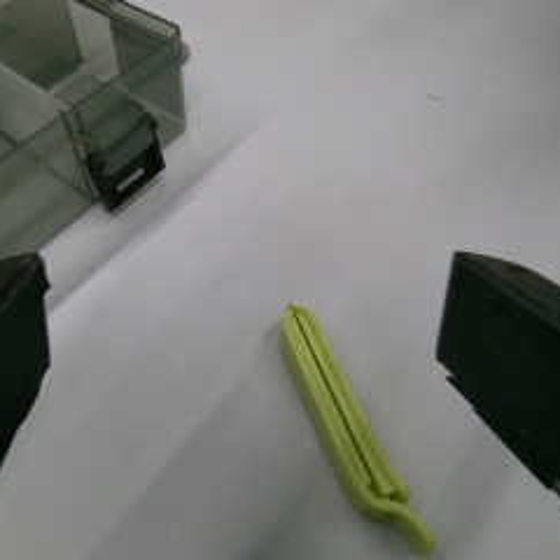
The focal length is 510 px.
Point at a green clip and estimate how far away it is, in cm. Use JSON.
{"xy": [348, 435], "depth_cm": 12.4}
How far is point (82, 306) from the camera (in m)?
0.160
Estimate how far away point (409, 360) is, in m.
0.146
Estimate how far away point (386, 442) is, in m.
0.134
